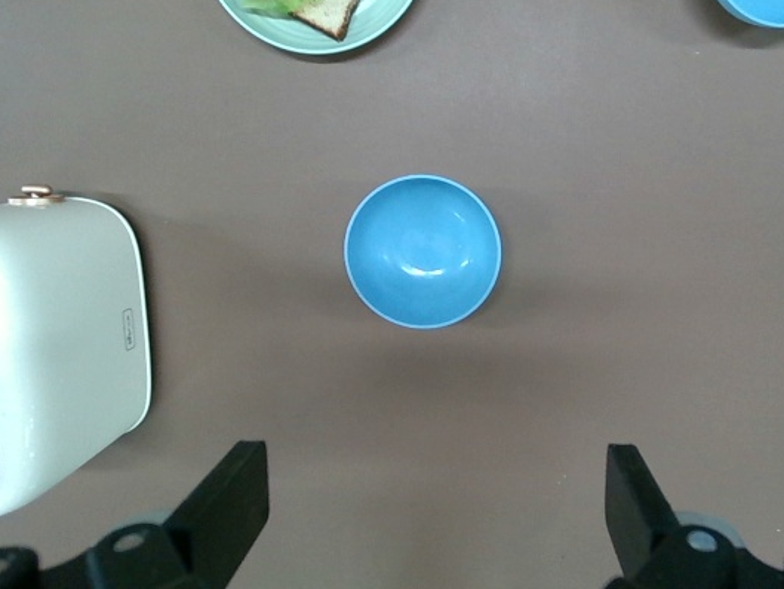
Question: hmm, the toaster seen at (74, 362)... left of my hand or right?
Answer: Left.

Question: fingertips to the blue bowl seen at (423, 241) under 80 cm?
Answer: Yes.

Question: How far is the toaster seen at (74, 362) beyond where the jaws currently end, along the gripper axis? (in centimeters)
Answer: It's 27.5 cm.

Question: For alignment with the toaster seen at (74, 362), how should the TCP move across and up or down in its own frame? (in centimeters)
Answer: Move 30.3 cm left and 5.8 cm down.

